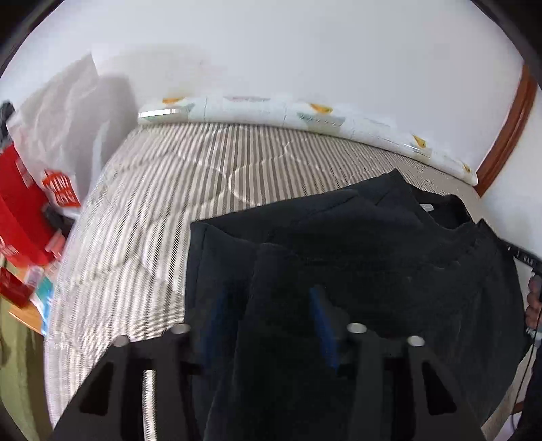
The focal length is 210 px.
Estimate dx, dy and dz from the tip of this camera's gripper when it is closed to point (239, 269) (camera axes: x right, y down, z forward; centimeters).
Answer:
(-1.8, -1.0, 1.0)

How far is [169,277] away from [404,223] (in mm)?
227

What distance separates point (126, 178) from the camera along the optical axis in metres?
0.20

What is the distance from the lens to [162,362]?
0.05 metres

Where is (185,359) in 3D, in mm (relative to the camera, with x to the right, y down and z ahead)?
(-29, 45, 61)

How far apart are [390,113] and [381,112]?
24 millimetres

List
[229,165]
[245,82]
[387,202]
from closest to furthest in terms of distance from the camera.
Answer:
[387,202] < [229,165] < [245,82]

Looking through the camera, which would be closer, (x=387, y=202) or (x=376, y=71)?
(x=387, y=202)

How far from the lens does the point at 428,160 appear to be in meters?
0.34

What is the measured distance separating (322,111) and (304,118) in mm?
37

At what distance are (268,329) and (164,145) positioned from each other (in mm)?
257

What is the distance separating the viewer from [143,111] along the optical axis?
9.90 inches

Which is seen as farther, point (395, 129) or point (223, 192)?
point (395, 129)

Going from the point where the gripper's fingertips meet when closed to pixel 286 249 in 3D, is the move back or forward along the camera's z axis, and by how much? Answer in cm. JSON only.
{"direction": "forward", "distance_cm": 2.3}

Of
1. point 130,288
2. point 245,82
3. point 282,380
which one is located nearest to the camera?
point 282,380

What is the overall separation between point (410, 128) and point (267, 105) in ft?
1.07

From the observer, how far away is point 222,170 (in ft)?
0.74

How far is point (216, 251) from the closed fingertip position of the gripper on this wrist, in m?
0.04

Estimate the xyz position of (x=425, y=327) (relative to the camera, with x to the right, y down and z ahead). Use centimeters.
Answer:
(14.2, 8.3, 13.2)

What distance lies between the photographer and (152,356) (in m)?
0.06

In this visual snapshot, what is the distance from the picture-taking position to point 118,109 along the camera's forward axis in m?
0.25

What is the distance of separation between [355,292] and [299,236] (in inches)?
2.45

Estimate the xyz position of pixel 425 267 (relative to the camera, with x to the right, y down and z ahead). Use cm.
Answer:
(16.0, 3.5, 16.4)

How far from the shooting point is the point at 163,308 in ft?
0.43

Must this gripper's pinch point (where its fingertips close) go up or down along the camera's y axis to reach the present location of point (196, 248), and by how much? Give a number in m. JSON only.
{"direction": "up", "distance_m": 0.024}

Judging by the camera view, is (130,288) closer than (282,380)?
No

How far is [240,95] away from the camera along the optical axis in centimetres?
29.4
